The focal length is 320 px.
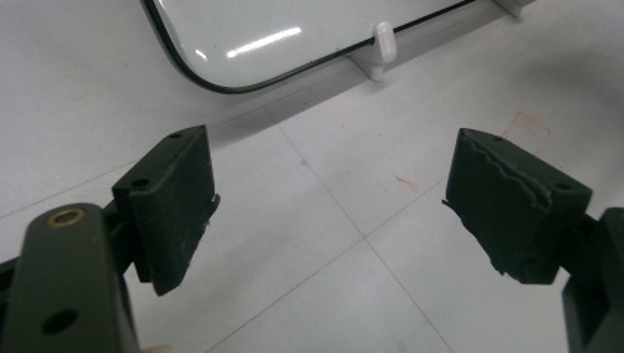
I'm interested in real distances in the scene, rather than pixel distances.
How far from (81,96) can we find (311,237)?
0.14m

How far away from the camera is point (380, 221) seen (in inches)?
6.37

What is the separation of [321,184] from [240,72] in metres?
0.07

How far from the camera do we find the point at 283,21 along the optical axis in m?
0.15

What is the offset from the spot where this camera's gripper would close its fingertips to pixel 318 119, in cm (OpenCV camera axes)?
(-0.1, -2.8, 7.8)

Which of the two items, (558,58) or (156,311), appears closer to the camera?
(156,311)

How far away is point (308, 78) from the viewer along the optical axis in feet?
0.66

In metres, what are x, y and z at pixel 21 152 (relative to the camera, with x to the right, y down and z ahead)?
(-0.136, -0.012, 0.148)

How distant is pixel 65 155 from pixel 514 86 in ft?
0.93

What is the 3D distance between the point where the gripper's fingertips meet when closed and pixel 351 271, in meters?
0.06

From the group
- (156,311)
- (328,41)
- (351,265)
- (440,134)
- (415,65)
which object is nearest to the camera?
(156,311)

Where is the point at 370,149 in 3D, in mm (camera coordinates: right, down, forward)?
(33, -16, 182)

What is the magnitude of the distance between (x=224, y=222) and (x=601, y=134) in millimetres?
262

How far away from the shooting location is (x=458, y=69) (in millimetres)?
230

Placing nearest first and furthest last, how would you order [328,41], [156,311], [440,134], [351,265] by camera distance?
1. [156,311]
2. [351,265]
3. [328,41]
4. [440,134]

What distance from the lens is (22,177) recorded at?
0.467 feet

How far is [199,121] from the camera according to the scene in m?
0.17

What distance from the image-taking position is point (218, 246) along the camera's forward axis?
0.14 metres

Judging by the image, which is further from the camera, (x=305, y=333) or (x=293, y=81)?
(x=293, y=81)

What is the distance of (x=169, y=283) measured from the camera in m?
0.08

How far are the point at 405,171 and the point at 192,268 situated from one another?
12.0cm

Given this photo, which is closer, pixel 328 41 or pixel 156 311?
pixel 156 311

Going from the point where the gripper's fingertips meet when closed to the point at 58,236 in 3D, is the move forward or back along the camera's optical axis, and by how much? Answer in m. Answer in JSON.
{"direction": "back", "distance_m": 0.045}

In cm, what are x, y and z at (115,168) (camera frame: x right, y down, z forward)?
(-9.4, -0.4, 15.2)

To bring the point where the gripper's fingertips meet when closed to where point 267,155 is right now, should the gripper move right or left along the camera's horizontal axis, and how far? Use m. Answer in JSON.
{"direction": "left", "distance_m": 0.029}

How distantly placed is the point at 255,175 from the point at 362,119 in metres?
0.07

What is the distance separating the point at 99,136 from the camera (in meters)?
0.16
